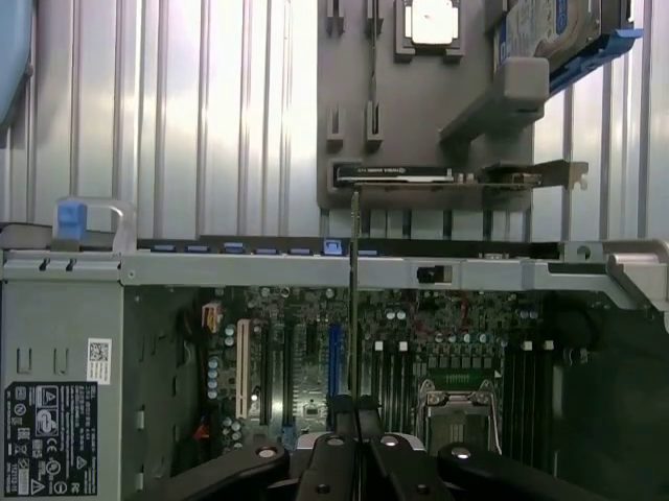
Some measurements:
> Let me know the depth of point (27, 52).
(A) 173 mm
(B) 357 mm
B
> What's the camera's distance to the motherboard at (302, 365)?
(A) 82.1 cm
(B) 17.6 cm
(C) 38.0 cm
C
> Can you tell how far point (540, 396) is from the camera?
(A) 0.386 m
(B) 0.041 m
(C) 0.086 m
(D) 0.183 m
A
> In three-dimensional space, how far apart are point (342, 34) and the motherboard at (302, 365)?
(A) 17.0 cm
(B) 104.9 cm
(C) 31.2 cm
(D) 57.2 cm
C
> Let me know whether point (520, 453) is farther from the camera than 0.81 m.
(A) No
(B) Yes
A
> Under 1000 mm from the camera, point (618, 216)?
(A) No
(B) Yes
B
